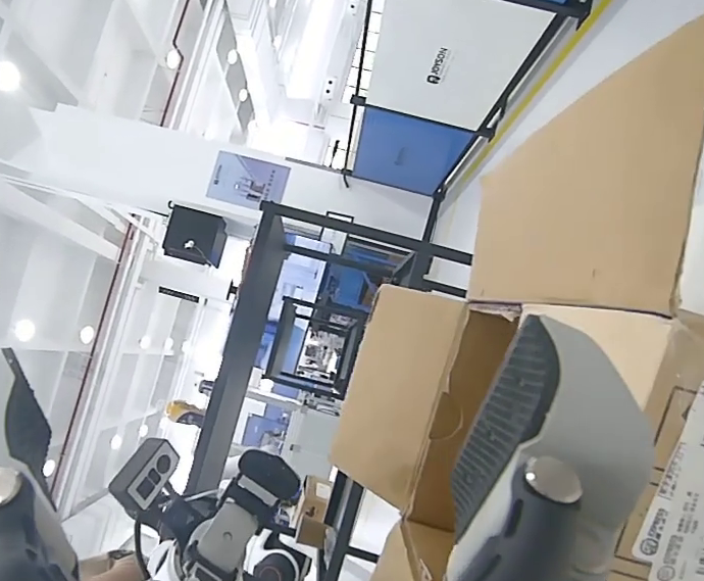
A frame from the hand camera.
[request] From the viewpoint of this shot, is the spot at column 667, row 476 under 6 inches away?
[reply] Nope.
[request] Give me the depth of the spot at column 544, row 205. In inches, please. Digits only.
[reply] 13
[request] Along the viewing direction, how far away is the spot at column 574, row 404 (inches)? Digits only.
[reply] 3
